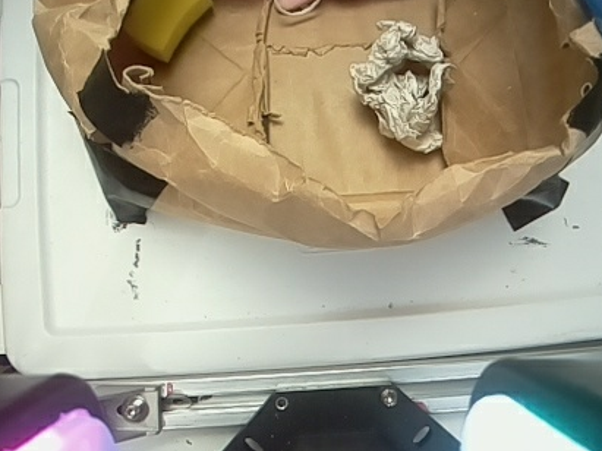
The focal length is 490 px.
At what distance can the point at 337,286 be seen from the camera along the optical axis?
0.28 metres

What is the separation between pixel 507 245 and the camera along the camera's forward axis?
0.29 metres

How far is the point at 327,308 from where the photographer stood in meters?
0.28

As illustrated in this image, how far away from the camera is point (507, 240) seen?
28.8cm

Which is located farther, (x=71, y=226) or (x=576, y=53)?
(x=71, y=226)

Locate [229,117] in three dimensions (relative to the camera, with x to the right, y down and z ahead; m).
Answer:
(-0.042, -0.064, 0.285)

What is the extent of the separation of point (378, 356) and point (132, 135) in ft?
0.60

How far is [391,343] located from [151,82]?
0.21 meters

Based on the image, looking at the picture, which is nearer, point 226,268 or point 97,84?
point 97,84

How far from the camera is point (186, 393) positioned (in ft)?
0.90

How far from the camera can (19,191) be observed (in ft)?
0.94

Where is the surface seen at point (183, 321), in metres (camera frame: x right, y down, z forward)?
(-0.068, 0.056, 0.279)

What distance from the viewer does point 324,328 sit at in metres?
0.28

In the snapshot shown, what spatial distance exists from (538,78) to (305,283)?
0.18m

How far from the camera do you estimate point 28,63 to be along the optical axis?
299 millimetres

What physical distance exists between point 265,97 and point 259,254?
92 mm

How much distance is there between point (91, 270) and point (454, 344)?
218 millimetres

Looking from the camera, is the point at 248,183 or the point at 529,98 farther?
the point at 529,98

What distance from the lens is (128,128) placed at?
18.1 cm

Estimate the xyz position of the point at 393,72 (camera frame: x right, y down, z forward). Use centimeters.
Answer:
(5.0, -8.3, 26.6)

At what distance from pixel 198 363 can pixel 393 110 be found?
0.18 m
